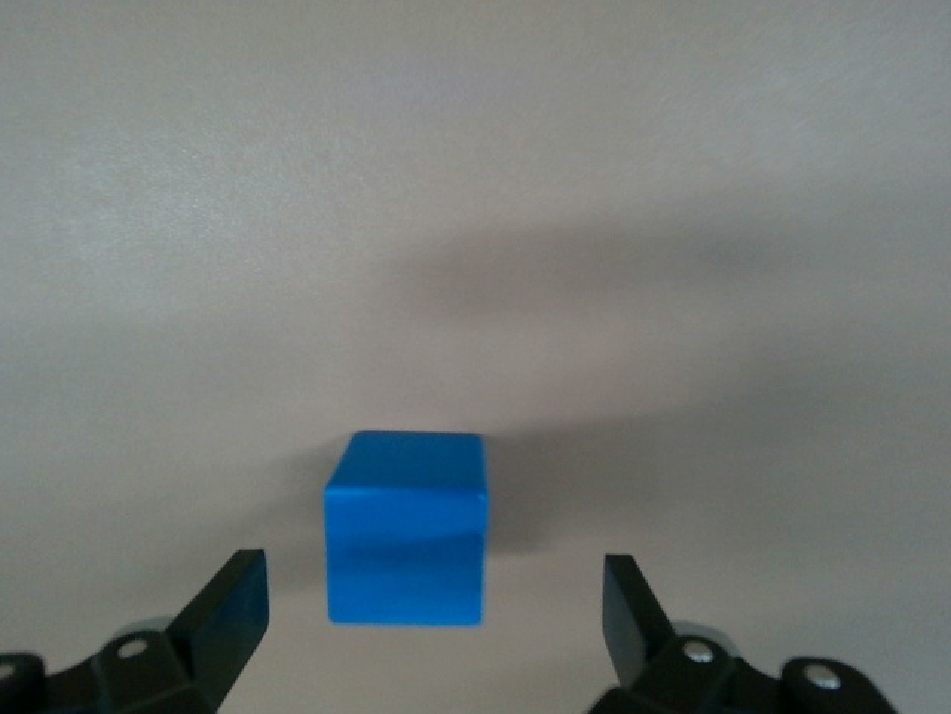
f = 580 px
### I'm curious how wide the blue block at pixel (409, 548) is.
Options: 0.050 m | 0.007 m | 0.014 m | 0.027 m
0.050 m

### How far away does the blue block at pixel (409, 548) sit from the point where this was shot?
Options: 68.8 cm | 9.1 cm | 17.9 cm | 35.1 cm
17.9 cm

